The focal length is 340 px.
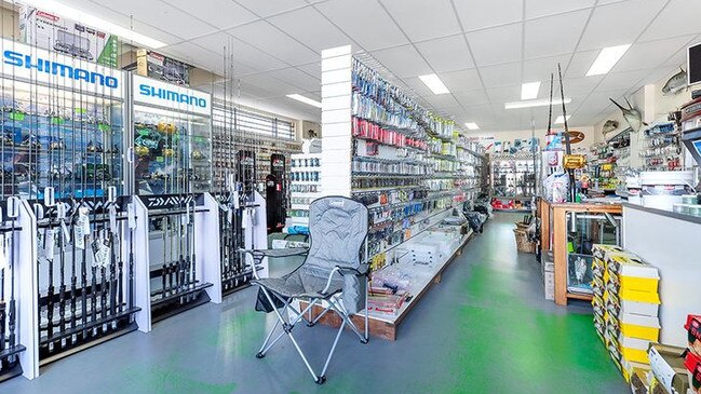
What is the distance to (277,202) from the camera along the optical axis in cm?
801

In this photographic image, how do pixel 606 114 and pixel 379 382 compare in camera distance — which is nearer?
pixel 379 382

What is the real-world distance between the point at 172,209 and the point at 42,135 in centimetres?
128

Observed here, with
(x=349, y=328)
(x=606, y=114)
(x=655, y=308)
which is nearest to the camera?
(x=655, y=308)

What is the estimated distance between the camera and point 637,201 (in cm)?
268

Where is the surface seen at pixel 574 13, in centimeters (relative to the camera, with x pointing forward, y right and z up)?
(387, 253, 208)

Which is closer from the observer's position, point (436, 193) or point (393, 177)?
point (393, 177)

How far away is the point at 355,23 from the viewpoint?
163 inches

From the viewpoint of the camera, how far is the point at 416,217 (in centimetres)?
460

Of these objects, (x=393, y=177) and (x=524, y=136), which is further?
(x=524, y=136)

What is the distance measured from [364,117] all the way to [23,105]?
310cm

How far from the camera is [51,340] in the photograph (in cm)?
240

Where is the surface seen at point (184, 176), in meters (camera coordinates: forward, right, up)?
(3.88, -1.89, 0.23)

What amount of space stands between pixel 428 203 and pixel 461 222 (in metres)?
1.70

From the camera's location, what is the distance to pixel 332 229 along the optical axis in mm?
2834

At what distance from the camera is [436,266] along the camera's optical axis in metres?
4.32

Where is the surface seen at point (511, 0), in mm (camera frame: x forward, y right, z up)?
(3588, 1689, 2063)

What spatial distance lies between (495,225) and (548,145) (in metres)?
4.59

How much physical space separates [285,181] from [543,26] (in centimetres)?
602

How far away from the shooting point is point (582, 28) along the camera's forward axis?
4.25 m

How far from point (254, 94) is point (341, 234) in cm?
596

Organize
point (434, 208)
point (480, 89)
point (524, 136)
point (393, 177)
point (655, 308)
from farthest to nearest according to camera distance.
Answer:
point (524, 136)
point (480, 89)
point (434, 208)
point (393, 177)
point (655, 308)

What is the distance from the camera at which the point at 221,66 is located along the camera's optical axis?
573 cm
